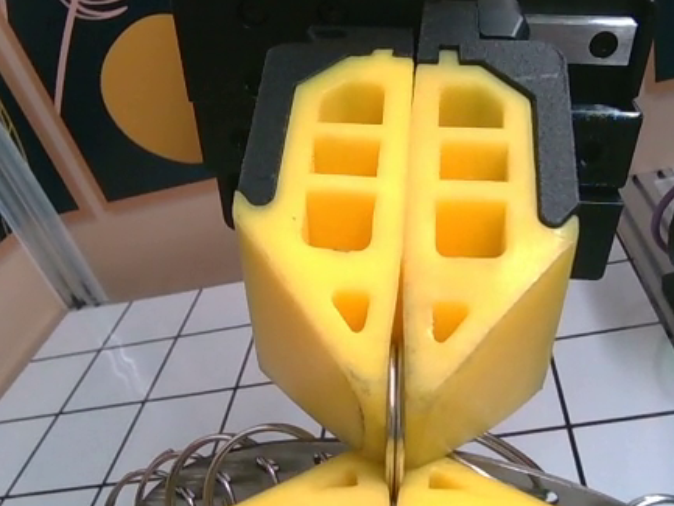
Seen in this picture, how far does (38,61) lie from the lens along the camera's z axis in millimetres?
755

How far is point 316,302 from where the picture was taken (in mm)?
81

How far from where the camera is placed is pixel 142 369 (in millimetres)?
685

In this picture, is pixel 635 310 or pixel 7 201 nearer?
pixel 635 310

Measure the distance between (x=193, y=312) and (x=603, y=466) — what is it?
499 millimetres

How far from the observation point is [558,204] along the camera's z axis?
0.086m

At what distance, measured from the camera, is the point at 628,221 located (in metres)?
0.650

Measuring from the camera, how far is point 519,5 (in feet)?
0.384

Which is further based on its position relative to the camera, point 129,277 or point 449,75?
point 129,277

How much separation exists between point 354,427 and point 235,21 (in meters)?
0.087

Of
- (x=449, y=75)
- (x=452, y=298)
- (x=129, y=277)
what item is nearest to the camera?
(x=452, y=298)

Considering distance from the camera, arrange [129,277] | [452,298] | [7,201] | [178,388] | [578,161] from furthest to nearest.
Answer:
[129,277] → [7,201] → [178,388] → [578,161] → [452,298]

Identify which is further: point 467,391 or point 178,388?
point 178,388

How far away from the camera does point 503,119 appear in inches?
3.83

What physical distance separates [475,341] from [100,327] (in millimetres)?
781

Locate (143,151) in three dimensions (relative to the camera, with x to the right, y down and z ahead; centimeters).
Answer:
(-24.3, -12.8, 80.2)

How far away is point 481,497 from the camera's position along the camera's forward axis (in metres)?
0.073

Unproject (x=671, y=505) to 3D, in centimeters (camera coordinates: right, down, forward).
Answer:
(21.6, 16.3, 37.8)

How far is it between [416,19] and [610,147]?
0.053 m

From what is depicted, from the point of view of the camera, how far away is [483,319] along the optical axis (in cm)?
7.8

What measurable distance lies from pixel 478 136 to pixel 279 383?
0.050 meters

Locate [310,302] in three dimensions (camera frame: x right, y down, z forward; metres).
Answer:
(-0.003, 0.007, 0.081)
